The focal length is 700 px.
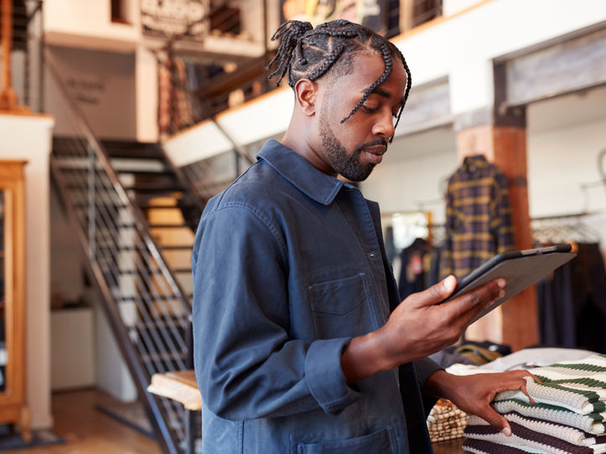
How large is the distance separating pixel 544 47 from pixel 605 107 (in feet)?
5.43

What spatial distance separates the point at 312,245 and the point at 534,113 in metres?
4.69

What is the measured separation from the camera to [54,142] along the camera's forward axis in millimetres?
7623

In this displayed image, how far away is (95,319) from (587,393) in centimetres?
791

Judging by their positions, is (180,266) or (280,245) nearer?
(280,245)

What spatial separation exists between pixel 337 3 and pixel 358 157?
198 inches

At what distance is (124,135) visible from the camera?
10842 mm

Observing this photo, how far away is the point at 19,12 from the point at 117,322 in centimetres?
393

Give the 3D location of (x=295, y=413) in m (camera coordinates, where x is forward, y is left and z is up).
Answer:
(0.96, 0.01, -0.26)

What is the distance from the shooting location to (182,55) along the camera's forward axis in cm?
946

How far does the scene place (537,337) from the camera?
430 cm

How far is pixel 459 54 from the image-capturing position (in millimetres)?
4265

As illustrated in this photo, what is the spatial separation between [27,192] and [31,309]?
3.39 ft

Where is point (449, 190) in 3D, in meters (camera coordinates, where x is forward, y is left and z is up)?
(4.41, -0.92, 0.23)

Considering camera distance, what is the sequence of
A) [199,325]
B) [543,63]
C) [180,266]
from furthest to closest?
[180,266] → [543,63] → [199,325]

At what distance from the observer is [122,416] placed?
21.8ft

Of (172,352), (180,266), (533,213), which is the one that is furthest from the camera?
(180,266)

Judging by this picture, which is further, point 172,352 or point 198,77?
point 198,77

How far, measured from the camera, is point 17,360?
548 centimetres

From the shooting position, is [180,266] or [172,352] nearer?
[172,352]

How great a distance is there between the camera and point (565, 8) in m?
3.56

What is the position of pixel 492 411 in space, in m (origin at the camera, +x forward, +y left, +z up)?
(1.31, -0.35, -0.34)

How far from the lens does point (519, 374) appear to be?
1363mm
